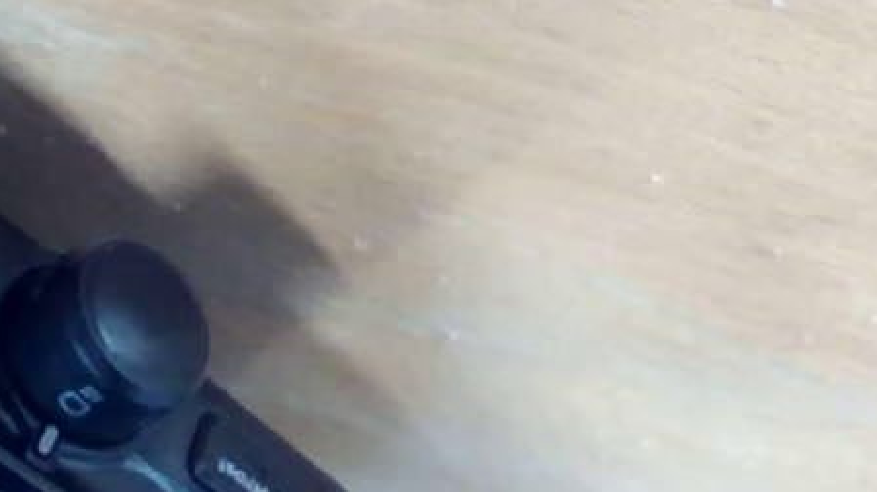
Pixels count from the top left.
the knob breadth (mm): 37
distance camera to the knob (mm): 253
